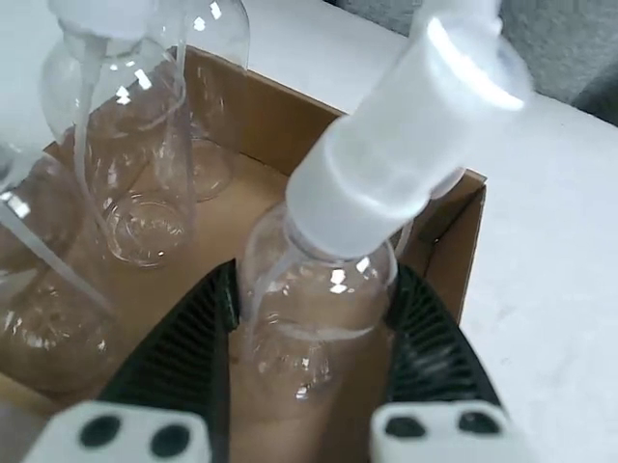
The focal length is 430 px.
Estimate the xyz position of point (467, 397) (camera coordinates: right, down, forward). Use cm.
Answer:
(2.8, 3.1, 8.3)

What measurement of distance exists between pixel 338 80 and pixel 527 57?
12.8cm

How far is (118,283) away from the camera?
17.8 cm

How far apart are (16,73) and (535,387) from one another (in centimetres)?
30.1

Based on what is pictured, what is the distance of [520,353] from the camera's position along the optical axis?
19.9 centimetres

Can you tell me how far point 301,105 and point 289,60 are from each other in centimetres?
11.6

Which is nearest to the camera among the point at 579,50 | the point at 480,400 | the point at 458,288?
the point at 480,400

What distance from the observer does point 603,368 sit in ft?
0.662

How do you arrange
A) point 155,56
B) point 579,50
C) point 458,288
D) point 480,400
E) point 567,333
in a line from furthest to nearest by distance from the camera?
point 579,50
point 567,333
point 458,288
point 155,56
point 480,400

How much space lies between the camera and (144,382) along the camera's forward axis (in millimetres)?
85

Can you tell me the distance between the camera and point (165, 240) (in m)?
0.188

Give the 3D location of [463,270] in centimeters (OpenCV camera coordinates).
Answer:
(5.4, 1.4, 16.3)

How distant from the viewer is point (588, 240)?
24.6cm

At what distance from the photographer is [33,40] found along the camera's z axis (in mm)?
250

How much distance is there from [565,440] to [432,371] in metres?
0.132

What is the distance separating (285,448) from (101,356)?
0.075 m

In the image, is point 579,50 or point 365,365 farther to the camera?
point 579,50

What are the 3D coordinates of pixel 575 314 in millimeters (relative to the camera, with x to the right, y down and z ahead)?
(127, 41, 216)

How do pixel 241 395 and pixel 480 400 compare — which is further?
pixel 241 395

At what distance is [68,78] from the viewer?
0.376 feet

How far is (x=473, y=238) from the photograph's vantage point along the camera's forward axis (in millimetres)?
167

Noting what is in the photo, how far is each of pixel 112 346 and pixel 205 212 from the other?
7.0 centimetres

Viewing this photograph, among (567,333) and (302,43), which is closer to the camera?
(567,333)
